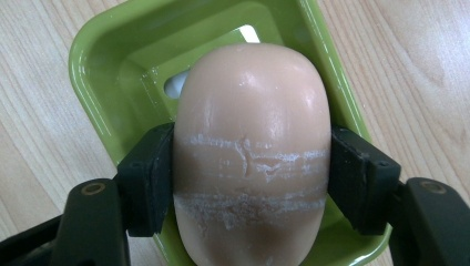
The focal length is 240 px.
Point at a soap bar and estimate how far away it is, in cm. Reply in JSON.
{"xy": [252, 141], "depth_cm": 7.0}
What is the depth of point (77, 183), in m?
0.122
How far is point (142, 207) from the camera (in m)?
0.067
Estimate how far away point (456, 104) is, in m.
0.131
